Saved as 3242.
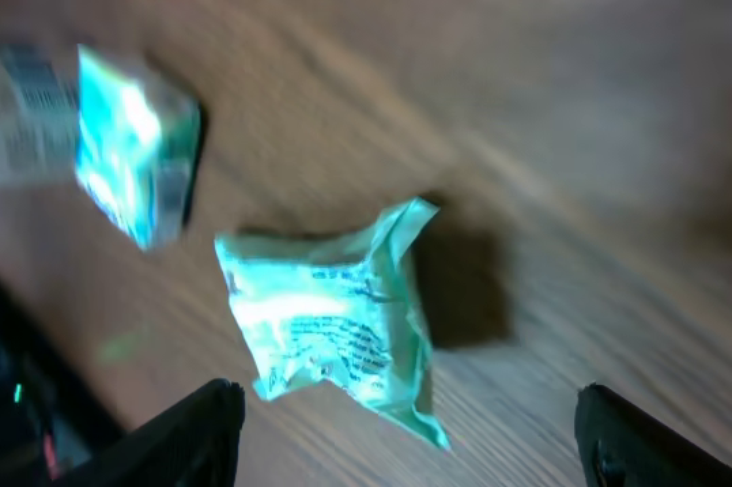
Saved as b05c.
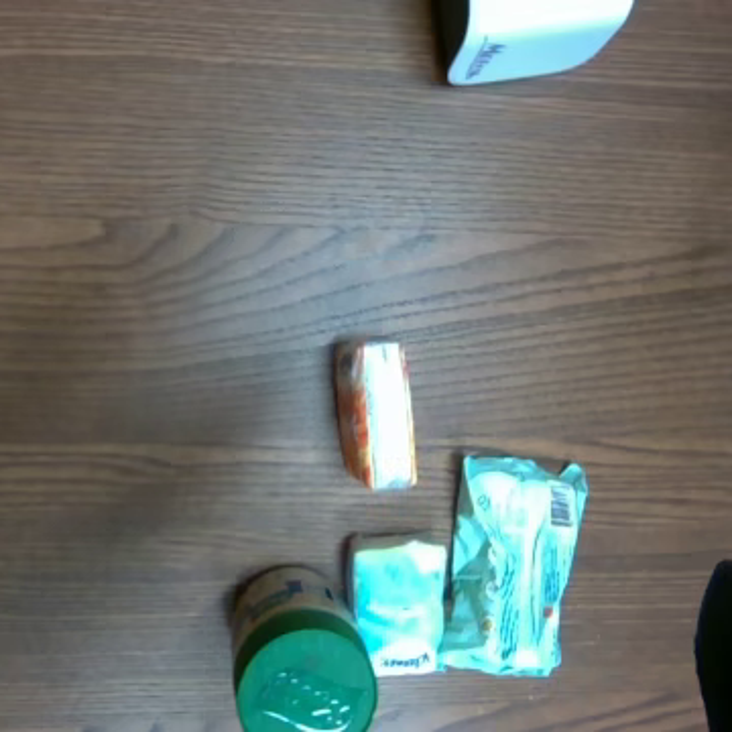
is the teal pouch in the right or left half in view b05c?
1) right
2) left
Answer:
1) right
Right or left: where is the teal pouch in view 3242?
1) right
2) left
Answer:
2) left
